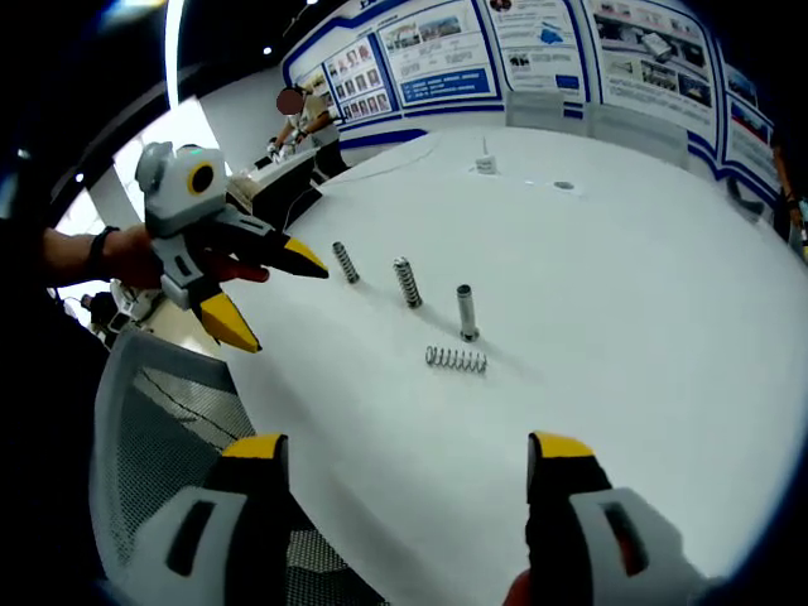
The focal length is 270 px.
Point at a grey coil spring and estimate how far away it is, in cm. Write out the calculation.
Pixel: (438, 356)
Edge pixels: (426, 354), (486, 364)
Size in the image = sqrt((486 - 426)^2 + (364 - 354)^2) = 61 px
Physical size ≈ 5.3 cm
Depth = focal length * physical size / size in the image = 270 * 5.3 / 61 = 23.5 cm
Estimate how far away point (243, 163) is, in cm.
312.5
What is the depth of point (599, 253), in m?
0.266
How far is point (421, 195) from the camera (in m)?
0.483
